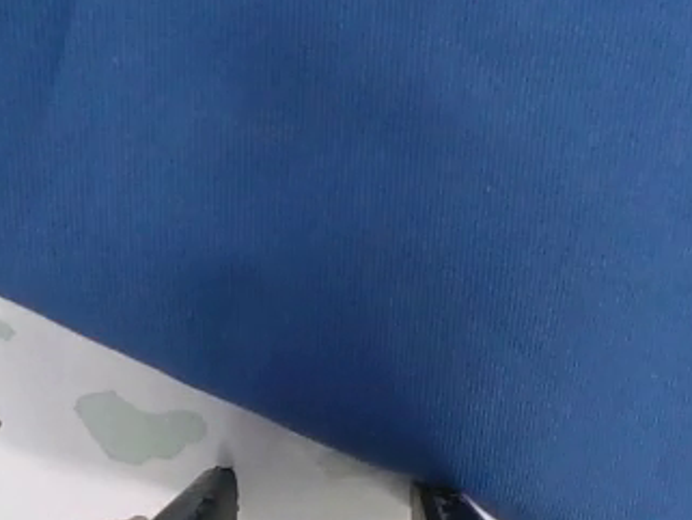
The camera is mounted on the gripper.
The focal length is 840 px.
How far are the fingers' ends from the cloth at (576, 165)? 6.8 centimetres.
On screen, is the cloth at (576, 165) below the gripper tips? No.
